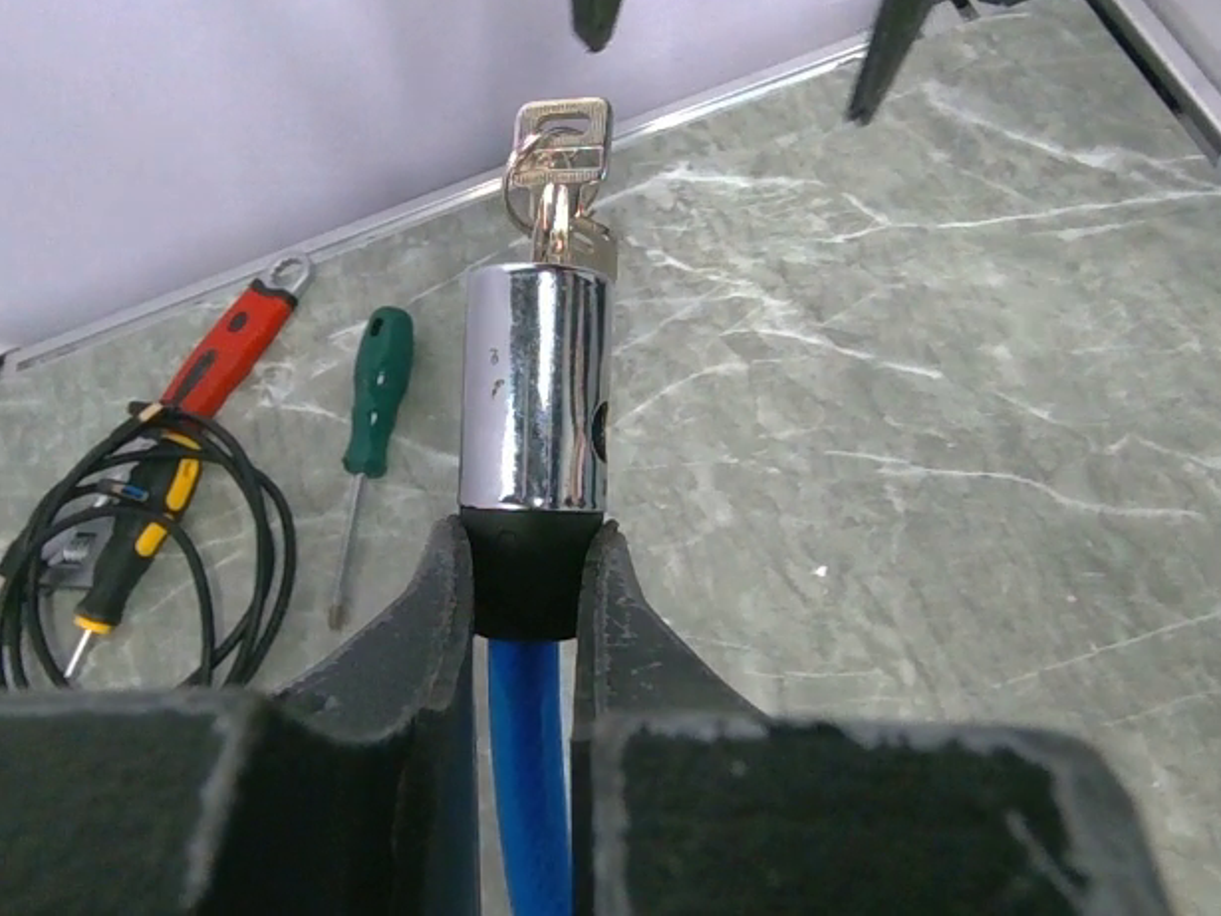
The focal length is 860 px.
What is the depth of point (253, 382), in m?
0.474
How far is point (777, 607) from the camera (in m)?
0.337
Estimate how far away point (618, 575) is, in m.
0.116
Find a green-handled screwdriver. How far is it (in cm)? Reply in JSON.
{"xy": [388, 334], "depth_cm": 42.4}
